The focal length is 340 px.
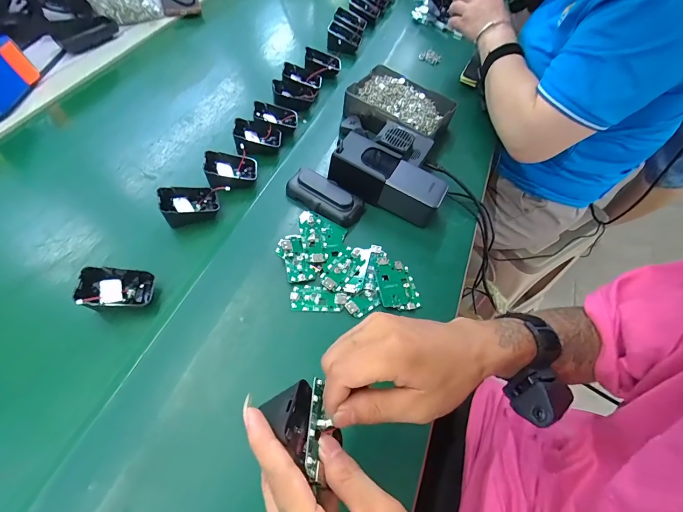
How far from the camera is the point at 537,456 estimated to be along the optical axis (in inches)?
14.35

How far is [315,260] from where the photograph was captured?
411mm

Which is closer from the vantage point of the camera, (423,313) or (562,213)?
(423,313)

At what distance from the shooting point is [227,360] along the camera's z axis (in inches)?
13.62

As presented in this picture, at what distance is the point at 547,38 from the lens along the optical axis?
54.3cm

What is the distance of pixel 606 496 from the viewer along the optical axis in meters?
0.291

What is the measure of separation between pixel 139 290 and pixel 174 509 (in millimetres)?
216

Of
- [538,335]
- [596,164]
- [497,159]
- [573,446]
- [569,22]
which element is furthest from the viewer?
[497,159]

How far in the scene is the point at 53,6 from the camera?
0.690 meters

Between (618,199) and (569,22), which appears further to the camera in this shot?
(618,199)

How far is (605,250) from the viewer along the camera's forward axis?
1.433m

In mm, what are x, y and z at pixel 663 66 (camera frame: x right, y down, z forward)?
(389, -229, 408)

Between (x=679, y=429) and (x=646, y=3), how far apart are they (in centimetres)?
46.5

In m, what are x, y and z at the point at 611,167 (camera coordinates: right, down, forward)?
(0.471, -0.155, 0.589)

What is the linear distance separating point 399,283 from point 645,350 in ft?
0.768

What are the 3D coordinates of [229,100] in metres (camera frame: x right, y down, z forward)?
(-0.198, -0.275, 0.596)

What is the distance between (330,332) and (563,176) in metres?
0.529

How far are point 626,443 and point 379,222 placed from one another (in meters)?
0.341

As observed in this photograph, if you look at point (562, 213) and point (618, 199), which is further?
point (618, 199)

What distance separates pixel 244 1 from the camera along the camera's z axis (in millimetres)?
928

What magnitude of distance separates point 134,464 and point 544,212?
2.388ft

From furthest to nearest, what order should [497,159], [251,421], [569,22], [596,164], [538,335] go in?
[497,159] → [596,164] → [569,22] → [538,335] → [251,421]

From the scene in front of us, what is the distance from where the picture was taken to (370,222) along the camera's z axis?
18.27 inches
